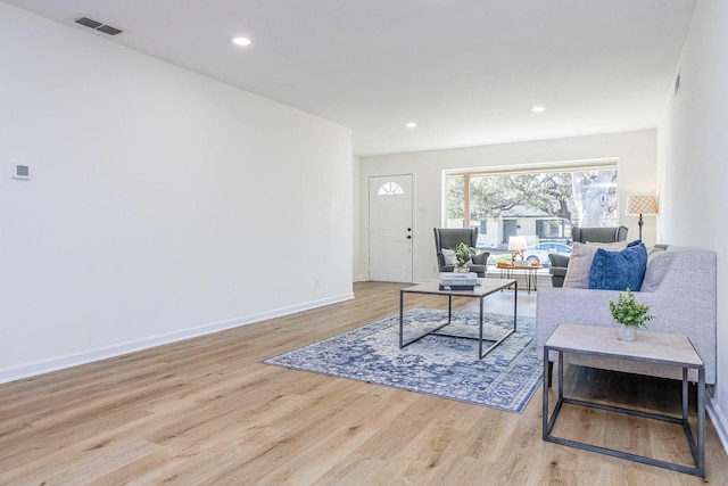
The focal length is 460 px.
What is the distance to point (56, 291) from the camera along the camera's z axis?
3.22 meters

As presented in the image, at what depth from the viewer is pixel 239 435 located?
2164 millimetres

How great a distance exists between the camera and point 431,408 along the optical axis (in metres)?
2.49

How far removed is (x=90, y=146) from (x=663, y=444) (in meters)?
3.94

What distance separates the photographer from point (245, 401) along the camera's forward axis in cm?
261

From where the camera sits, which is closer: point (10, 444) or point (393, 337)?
point (10, 444)

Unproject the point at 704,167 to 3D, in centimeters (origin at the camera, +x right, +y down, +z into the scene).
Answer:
(198, -44, 269)

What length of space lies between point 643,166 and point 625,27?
3847mm

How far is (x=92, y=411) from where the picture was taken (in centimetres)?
246

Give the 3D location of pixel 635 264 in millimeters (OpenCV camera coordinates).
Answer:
(1624, 129, 2773)

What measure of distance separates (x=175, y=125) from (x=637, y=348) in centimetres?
379

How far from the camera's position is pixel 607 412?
240 centimetres

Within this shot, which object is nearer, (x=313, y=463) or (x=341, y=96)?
(x=313, y=463)

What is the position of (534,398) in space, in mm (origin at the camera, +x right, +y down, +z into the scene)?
(955, 876, 2604)

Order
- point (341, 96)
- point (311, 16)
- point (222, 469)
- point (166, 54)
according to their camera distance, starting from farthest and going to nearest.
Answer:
point (341, 96), point (166, 54), point (311, 16), point (222, 469)

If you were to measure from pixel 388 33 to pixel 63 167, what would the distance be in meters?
2.51

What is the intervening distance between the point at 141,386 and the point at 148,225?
57.7 inches

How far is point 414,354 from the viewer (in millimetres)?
3514

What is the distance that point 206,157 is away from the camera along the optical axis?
14.3 ft

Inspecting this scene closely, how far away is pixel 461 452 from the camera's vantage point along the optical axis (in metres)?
1.99

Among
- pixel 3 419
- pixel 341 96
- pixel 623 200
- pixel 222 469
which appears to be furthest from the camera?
pixel 623 200

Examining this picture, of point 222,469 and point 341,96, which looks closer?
point 222,469

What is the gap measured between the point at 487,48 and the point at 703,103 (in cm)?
157
